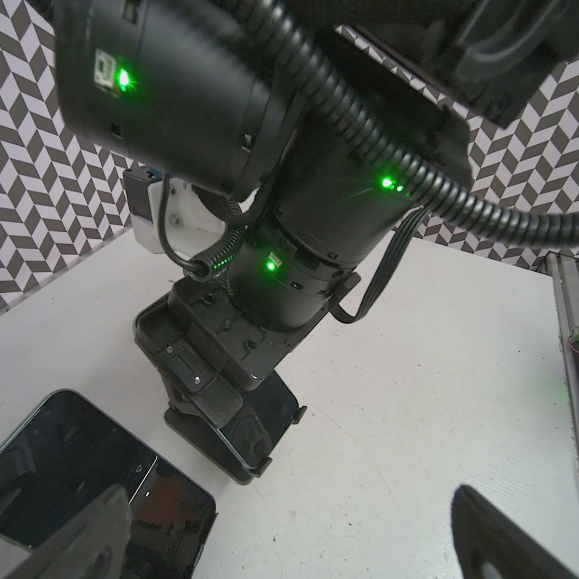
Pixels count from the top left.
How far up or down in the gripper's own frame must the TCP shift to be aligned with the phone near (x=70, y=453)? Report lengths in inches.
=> It's 2.6 in down.
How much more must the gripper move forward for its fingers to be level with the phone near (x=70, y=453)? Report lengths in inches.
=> 3.0 in more.
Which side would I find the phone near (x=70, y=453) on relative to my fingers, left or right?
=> Confirmed: left.
